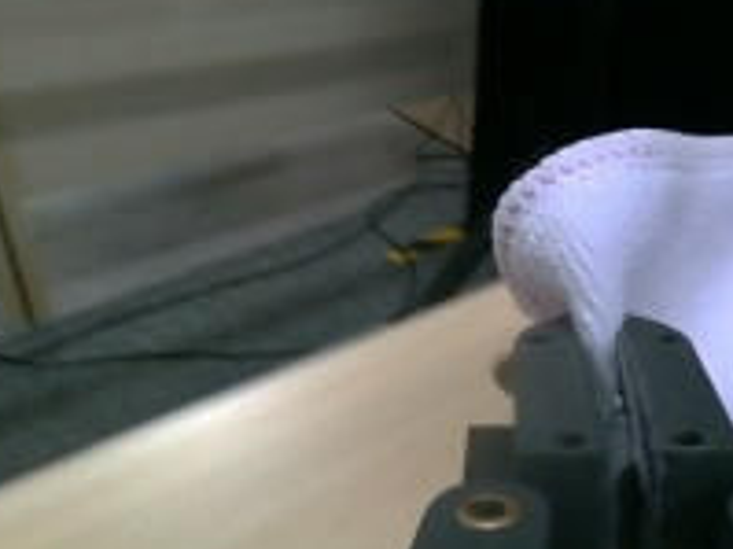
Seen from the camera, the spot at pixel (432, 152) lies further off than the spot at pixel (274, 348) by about 67.4 cm.
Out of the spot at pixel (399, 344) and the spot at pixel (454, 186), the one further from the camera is the spot at pixel (454, 186).
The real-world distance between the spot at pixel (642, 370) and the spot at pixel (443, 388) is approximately 37.8 cm.
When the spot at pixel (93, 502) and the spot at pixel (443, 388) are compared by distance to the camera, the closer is the spot at pixel (93, 502).
